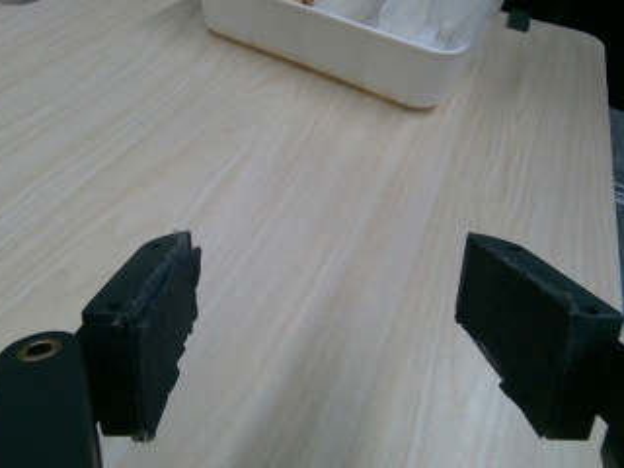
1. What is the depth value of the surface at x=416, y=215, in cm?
25.0
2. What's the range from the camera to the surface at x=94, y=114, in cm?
27.6
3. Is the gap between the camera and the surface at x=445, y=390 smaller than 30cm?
Yes
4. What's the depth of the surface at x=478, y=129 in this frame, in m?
0.312
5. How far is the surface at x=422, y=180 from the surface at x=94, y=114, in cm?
22.0
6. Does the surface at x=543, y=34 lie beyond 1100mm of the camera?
No
